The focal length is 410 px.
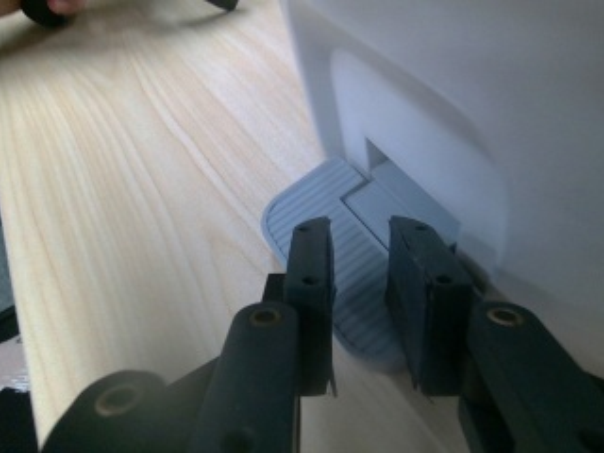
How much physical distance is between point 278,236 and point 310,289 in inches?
2.17

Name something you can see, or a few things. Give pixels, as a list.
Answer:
- pedal (340, 255)

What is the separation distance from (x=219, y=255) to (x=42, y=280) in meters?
0.069

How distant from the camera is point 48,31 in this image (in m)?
0.289

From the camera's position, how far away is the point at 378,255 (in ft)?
0.367

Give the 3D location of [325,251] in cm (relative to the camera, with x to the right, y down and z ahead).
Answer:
(0.5, 0.5, 8.6)

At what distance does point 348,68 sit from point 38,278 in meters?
0.138

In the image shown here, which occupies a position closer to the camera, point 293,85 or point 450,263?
point 450,263

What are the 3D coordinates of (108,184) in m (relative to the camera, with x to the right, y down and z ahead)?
(-0.084, -0.019, 0.184)

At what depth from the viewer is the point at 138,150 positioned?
194mm

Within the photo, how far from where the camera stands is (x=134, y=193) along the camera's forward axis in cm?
17.7

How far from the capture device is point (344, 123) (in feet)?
0.410

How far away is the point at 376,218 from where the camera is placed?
119 mm

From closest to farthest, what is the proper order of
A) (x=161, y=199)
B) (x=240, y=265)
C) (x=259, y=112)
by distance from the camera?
1. (x=240, y=265)
2. (x=161, y=199)
3. (x=259, y=112)

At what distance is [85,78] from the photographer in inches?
9.51

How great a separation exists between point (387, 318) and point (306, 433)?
40 millimetres

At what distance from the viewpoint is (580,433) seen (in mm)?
47

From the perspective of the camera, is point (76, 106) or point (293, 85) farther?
point (76, 106)
